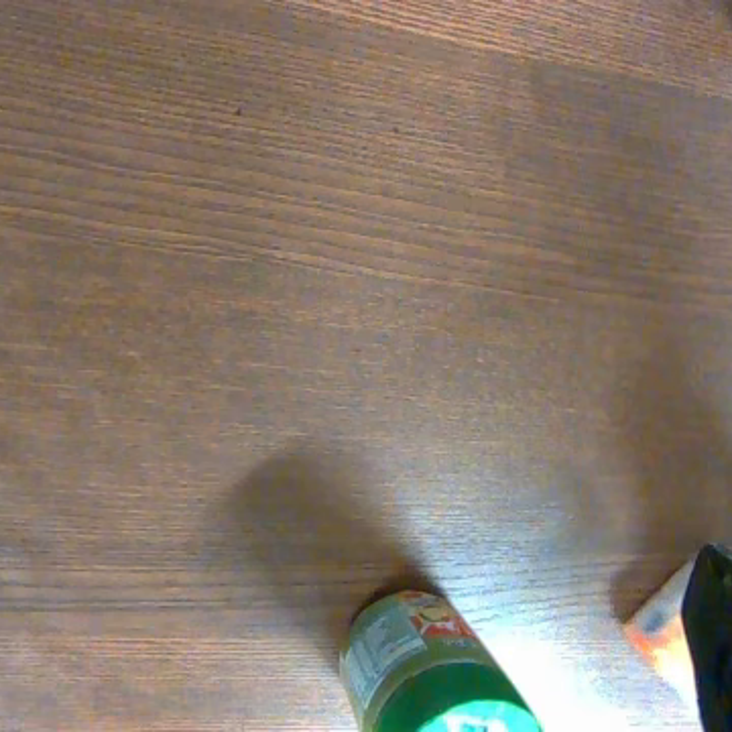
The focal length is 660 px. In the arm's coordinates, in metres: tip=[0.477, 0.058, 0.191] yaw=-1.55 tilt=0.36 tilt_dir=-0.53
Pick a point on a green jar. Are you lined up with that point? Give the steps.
Green jar: pixel (428, 684)
Spot straight below the gripper: (227, 375)
Offset right in the picture ≈ 0.073 m
Offset up in the picture ≈ -0.115 m
Picture right, in the arm's axes = (cos(yaw), sin(yaw)) = (cos(-1.55), sin(-1.55)) = (0.021, -1.000)
Picture up, in the arm's axes = (-sin(yaw), cos(yaw)) = (1.000, 0.021)
Move = offset right × picture right + offset up × picture up = 0.073 × (0.021, -1.000) + (-0.115) × (1.000, 0.021) = (-0.113, -0.075) m
New position = tip + move = (0.477, 0.058) + (-0.113, -0.075) = (0.364, -0.017) m
Distance to move = √((-0.113)² + (-0.075)²) = 0.136 m
Lined up (within 0.02 m)? 0.136 ≥ 0.02, so no
